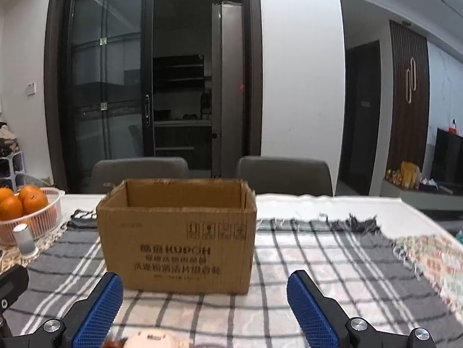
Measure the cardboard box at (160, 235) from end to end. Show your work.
Real span ≈ 22.7 cm
Endpoints: (99, 235), (255, 237)
Apparent span = sqrt((255 - 99)^2 + (237 - 235)^2) = 156 px
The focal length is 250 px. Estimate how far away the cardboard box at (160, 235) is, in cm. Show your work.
Depth = focal length * real span / apparent span = 250 * 22.7 / 156 = 36.4 cm
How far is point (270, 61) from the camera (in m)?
1.32
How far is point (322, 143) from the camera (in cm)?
150.7
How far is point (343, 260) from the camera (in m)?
0.45
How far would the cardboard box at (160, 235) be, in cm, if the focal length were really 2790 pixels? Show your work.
Depth = focal length * real span / apparent span = 2790 * 22.7 / 156 = 406.0 cm
